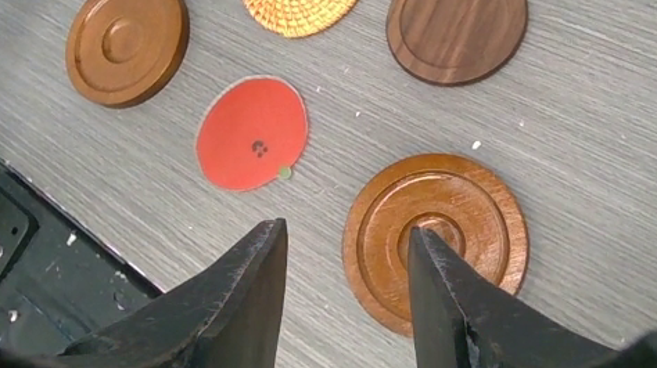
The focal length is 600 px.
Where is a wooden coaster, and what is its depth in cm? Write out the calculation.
Pixel: (438, 192)
Edges: (346, 271), (516, 204)
Apparent size = √((516 - 346)² + (271 - 204)²) = 183 px
True size ≈ 10.8 cm
Distance = focal length · true size / apparent size = 600 · 10.8 / 183 = 35.4 cm
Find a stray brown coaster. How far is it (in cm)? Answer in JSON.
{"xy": [128, 33], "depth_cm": 46.7}
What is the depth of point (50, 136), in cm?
48.0
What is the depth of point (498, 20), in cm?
37.0
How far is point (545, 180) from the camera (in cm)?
34.6
